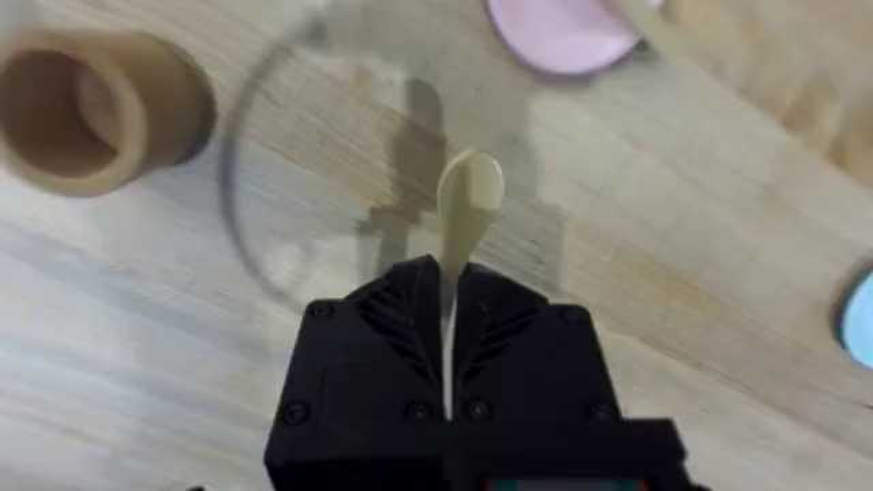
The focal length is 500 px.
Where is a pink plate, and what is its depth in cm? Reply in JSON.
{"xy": [570, 36], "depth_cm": 22.5}
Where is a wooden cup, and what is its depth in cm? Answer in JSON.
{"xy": [138, 124], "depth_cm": 17.8}
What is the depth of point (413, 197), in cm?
25.5
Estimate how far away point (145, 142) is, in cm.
18.1
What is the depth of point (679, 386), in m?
0.314
